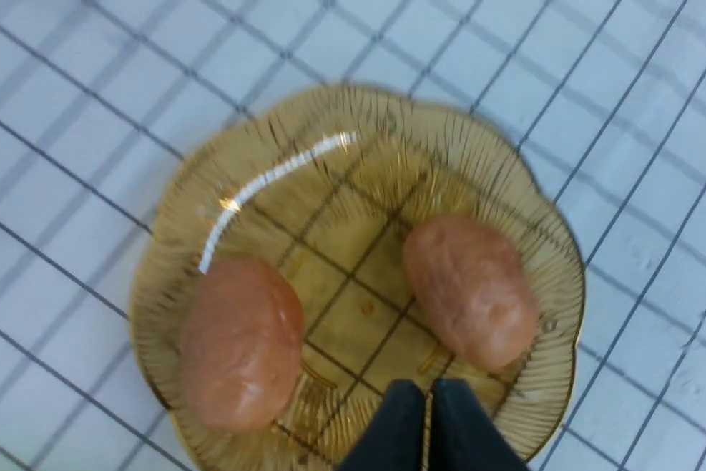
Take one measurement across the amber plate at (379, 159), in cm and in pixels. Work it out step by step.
Physical size ≈ 25.3 cm
Opposite edges: (132, 339), (573, 238)
Size in pixels = √((573 - 132)² + (339 - 238)²) = 452 px
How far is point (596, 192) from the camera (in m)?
0.431
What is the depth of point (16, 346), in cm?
37.1
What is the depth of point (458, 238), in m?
0.354
